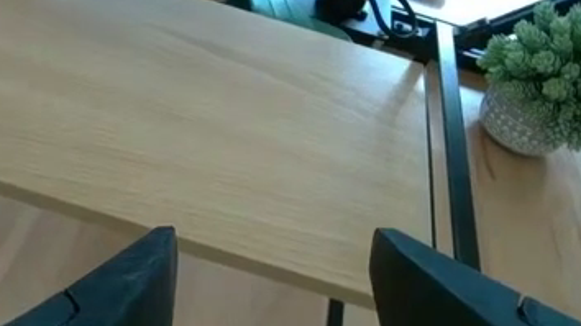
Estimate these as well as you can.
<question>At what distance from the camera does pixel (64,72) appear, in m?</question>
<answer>About 0.277 metres from the camera.</answer>
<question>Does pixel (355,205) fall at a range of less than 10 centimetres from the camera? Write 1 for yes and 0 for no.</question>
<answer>0</answer>
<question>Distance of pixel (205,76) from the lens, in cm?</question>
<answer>Roughly 30.8 centimetres.</answer>
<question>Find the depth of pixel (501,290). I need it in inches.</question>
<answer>Roughly 3.2 inches.</answer>
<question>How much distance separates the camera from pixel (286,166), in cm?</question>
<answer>Approximately 27.4 centimetres.</answer>
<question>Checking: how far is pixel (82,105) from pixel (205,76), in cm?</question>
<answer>My estimate is 7.5 centimetres.</answer>
